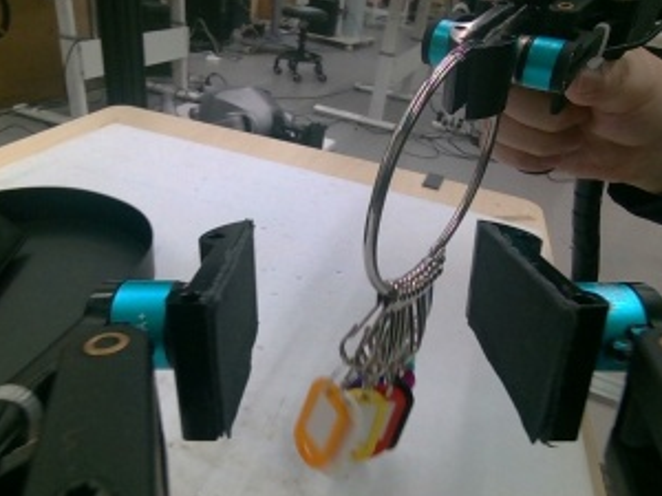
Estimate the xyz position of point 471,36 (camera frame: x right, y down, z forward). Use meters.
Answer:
(0.044, -0.066, 0.151)

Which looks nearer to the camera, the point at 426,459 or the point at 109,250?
the point at 426,459

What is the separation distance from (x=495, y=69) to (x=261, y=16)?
15.699 feet

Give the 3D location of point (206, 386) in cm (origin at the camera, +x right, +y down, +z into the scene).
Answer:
(-2.0, 2.3, 7.7)

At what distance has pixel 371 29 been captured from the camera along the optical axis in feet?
17.24

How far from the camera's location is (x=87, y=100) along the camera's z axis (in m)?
2.23

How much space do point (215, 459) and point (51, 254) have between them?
8.27 inches

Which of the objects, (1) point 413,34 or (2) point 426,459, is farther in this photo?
(1) point 413,34

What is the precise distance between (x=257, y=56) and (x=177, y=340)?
402.1 centimetres

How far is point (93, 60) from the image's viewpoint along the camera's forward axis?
1982mm

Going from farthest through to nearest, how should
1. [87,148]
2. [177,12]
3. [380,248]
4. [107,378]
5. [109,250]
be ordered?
1. [177,12]
2. [87,148]
3. [380,248]
4. [109,250]
5. [107,378]

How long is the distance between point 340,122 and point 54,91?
4.843 ft

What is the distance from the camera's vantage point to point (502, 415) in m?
0.28

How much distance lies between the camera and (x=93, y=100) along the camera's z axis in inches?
89.63

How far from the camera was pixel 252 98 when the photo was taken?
1972 millimetres

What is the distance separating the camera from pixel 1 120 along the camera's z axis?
2.09m

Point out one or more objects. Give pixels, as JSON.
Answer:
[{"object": "key ring", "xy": [429, 177]}]

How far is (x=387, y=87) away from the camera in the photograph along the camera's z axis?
2604 mm
